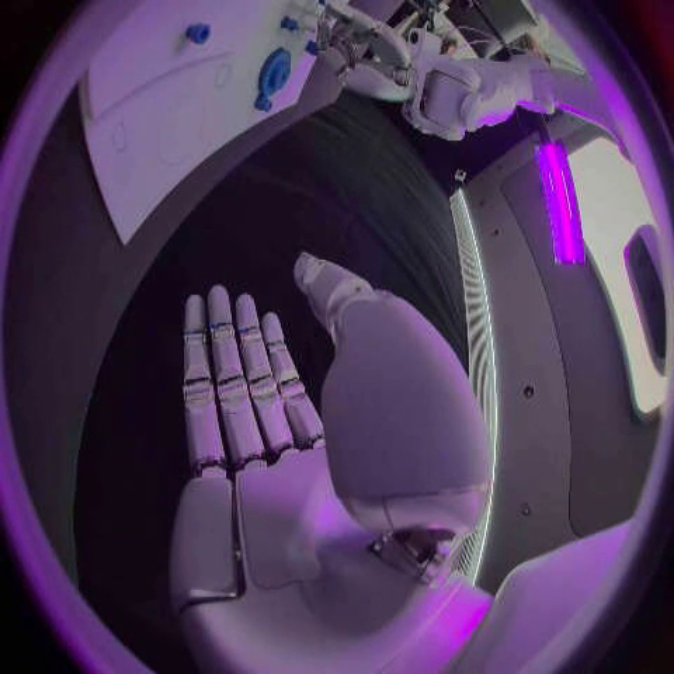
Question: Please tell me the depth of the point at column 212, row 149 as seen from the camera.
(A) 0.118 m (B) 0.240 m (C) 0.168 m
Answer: C

